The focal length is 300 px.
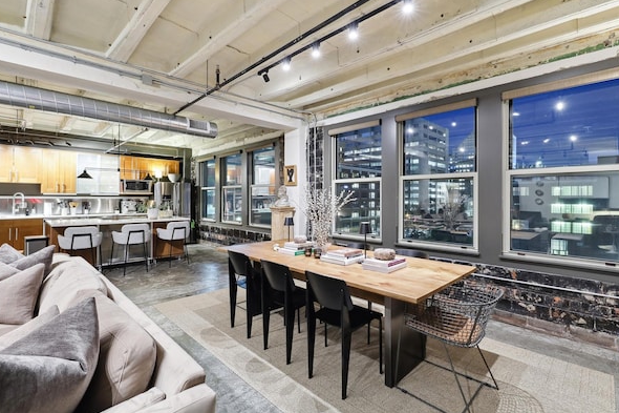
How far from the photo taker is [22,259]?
251 cm

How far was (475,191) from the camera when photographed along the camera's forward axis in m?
3.64

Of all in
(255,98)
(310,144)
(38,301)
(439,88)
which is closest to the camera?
(38,301)

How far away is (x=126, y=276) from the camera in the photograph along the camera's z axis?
5.25 m

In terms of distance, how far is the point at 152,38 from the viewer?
3.25 metres

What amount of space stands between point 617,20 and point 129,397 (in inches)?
171

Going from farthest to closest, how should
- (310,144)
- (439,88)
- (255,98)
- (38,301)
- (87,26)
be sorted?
(310,144)
(255,98)
(439,88)
(87,26)
(38,301)

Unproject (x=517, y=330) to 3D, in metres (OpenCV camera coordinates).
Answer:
(2.21, 1.31, 3.17)

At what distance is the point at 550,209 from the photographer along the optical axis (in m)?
3.21

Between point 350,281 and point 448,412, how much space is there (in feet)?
3.35

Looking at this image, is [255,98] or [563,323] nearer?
[563,323]

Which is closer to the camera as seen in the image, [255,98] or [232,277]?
[232,277]

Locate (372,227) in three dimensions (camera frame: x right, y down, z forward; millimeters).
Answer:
(1025, 335, 4830)

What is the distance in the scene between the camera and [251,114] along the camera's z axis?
15.8 feet

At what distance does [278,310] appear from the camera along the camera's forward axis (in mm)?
3755

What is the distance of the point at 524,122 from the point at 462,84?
842mm

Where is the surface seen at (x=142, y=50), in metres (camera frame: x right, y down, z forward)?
(-1.96, -1.82, 3.50)

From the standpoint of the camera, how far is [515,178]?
11.1 feet

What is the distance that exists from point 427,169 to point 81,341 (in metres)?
4.02

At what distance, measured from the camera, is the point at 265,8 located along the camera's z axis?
2.46 metres

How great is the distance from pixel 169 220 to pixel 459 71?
599cm

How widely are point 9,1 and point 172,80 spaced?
1.57m

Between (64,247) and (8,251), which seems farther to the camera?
(64,247)
